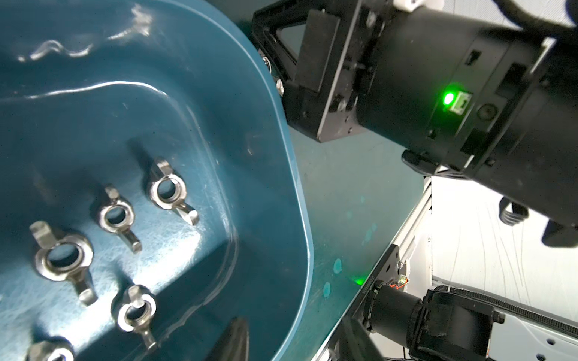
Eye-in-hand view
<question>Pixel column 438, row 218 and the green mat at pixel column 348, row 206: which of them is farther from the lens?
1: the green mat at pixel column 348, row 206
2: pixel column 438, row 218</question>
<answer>2</answer>
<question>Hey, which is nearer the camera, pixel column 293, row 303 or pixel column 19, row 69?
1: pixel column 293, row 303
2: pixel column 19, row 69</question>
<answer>2</answer>
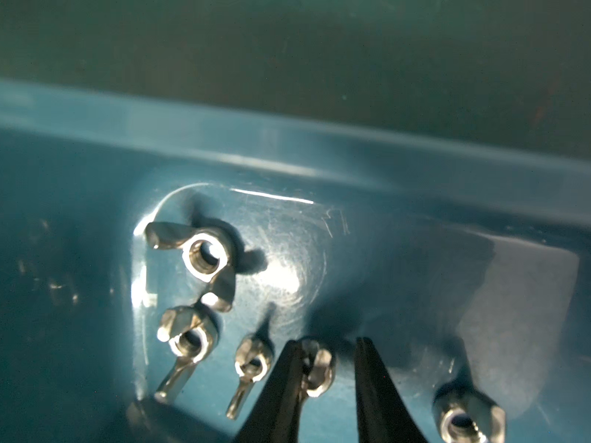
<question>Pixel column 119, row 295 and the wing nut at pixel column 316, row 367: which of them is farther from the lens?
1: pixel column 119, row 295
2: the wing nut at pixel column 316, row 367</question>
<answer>1</answer>
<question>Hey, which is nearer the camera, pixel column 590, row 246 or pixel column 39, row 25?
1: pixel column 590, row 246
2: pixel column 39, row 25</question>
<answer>1</answer>
